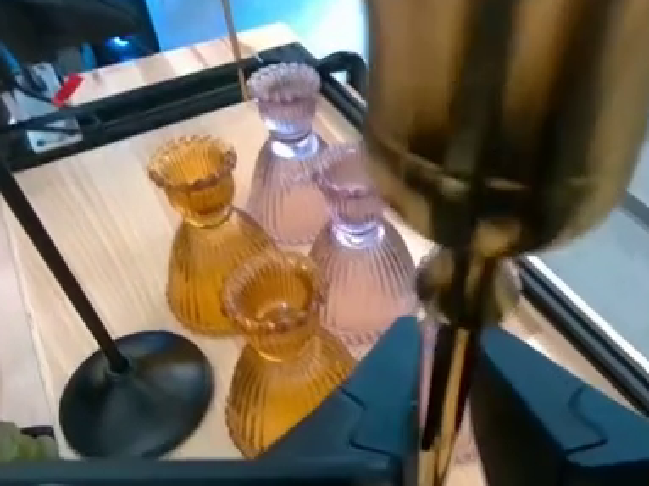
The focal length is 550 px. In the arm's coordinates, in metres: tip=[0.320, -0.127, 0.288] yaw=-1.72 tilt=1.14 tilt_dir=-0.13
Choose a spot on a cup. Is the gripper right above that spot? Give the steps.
Cup: at (514, 104)
Going straight down, the gripper lands: below the image
Error right in the image ≈ 0.003 m
Error up in the image ≈ -0.008 m, after correcting for the viewing angle (in raw pixels, the point is above the landing spot)
Image right, in the arm's axes = (cos(yaw), sin(yaw)) = (cos(-1.72), sin(-1.72)) = (-0.149, -0.989)
Image up, in the arm's axes = (-sin(yaw), cos(yaw)) = (0.989, -0.149)
Move = error right × image right + error up × image up = 0.003 × (-0.149, -0.989) + (-0.008) × (0.989, -0.149) = (-0.008, -0.002) m
New position = tip + move = (0.320, -0.127) + (-0.008, -0.002) = (0.312, -0.129) m
Length of the move = √((-0.008)² + (-0.002)²) = 0.008 m
Lined up (within 0.02 m)? 0.008 < 0.02, so yes
